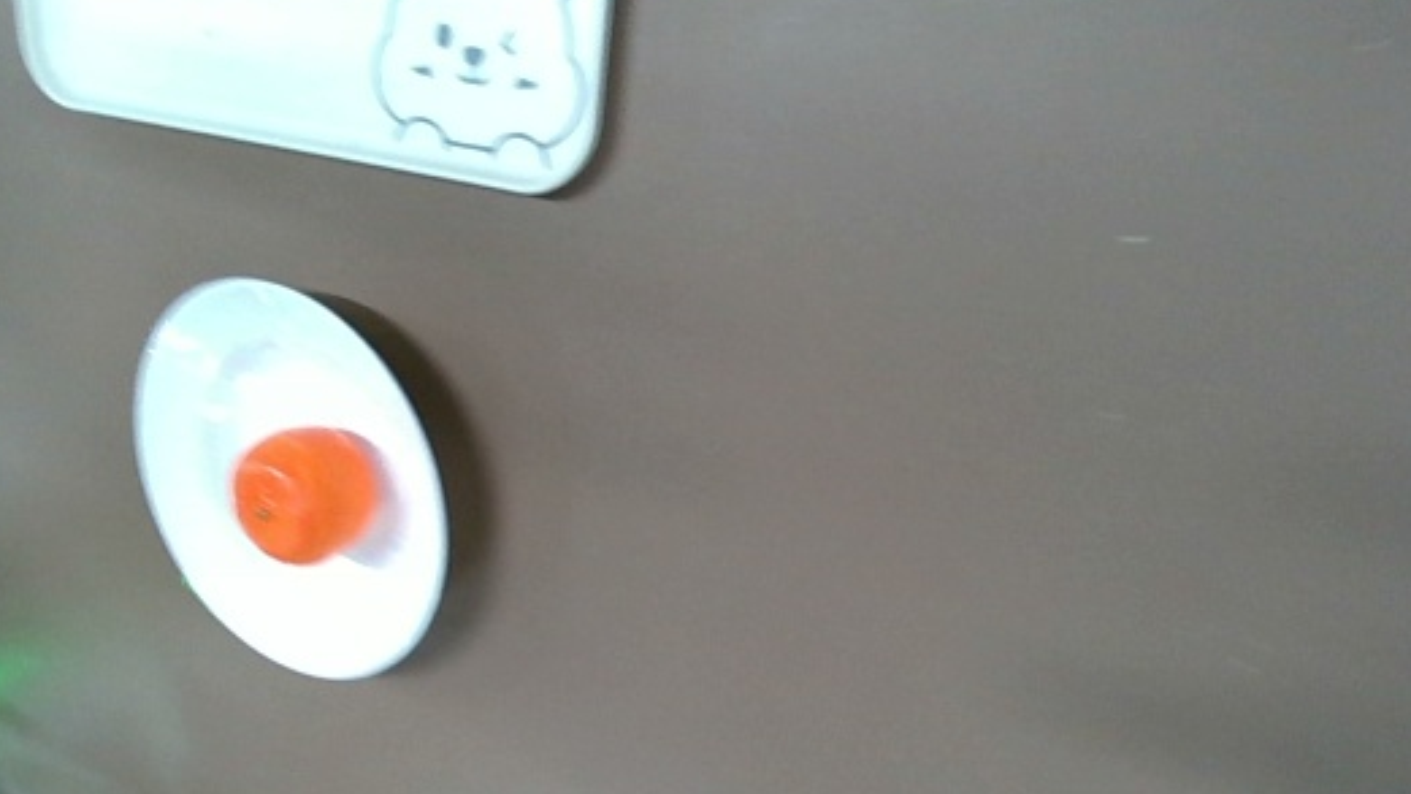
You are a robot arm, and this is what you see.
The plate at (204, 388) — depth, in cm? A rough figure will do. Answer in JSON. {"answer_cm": 60}
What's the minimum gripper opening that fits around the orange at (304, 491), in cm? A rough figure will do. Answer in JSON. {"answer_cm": 8}
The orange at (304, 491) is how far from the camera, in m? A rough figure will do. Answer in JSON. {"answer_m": 0.54}
